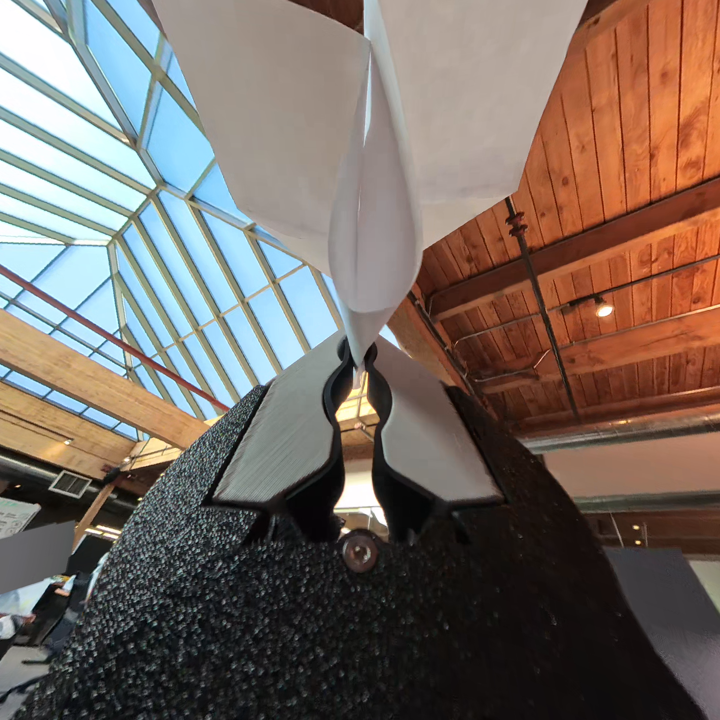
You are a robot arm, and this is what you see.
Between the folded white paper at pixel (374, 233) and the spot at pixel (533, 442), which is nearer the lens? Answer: the folded white paper at pixel (374, 233)
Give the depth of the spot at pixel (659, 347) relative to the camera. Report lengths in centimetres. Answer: 263.5 cm
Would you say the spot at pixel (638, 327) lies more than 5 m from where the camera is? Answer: no
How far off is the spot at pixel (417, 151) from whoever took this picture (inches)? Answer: 3.7 in
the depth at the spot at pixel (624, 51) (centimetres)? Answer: 157.9 cm
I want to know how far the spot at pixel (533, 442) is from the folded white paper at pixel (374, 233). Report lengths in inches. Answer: 141.8 in
